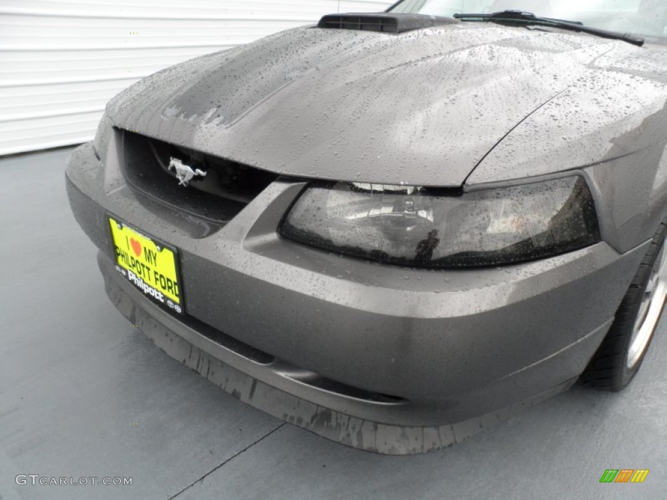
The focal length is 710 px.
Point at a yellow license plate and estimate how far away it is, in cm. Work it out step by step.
Position in the image: (147, 265)
Edges: (109, 217), (184, 309)
Size in the image = sqrt((184 - 109)^2 + (309 - 217)^2) = 119 px
True size ≈ 28.2 cm
Distance from the camera = focal length * true size / size in the image = 710 * 28.2 / 119 = 168.3 cm
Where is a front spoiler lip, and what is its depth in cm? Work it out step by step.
Position in the image: (290, 403)
Edges: (107, 293), (491, 426)
Size in the image = sqrt((491 - 107)^2 + (426 - 293)^2) = 406 px
True size ≈ 90.9 cm
Distance from the camera = focal length * true size / size in the image = 710 * 90.9 / 406 = 159.0 cm
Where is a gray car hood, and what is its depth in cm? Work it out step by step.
Position in the image: (363, 100)
Edges: (111, 116), (636, 48)
Size in the image = sqrt((636 - 111)^2 + (116 - 48)^2) = 529 px
True size ≈ 121.0 cm
Distance from the camera = focal length * true size / size in the image = 710 * 121.0 / 529 = 162.4 cm
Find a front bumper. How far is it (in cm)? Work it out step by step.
Position in the image: (355, 321)
Edges: (103, 269), (583, 365)
Size in the image = sqrt((583 - 103)^2 + (365 - 269)^2) = 490 px
True size ≈ 101.3 cm
Distance from the camera = focal length * true size / size in the image = 710 * 101.3 / 490 = 146.8 cm
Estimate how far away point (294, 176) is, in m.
1.493
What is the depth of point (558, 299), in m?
1.432
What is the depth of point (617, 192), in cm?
149.9
